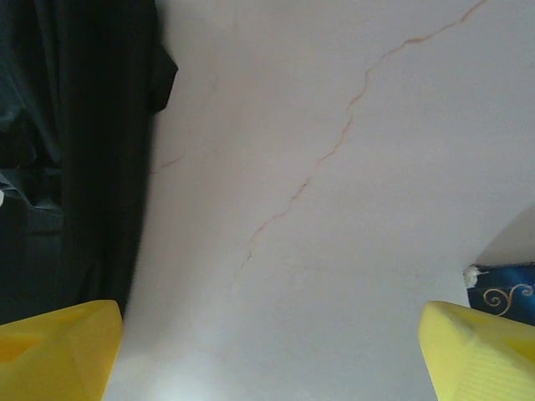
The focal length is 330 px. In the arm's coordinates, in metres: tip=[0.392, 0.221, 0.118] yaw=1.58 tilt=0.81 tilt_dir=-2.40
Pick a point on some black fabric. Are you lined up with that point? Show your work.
Black fabric: pixel (88, 71)
Going straight down, the gripper lands at: (376, 279)
Error right in the picture ~ -0.204 m
Error up in the picture ~ 0.150 m
Picture right, in the arm's axes = (cos(yaw), sin(yaw)) = (cos(1.58), sin(1.58)) = (-0.009, 1.000)
Picture up, in the arm's axes = (-sin(yaw), cos(yaw)) = (-1.000, -0.009)
Move = error right * picture right + error up * picture up = -0.204 * (-0.009, 1.000) + 0.150 * (-1.000, -0.009) = (-0.148, -0.205) m
New position = tip + move = (0.392, 0.221) + (-0.148, -0.205) = (0.244, 0.016) m
Length of the move = sqrt((-0.148)**2 + (-0.205)**2) = 0.253 m
Lined up (within 0.02 m)? 0.253 >= 0.02, so no
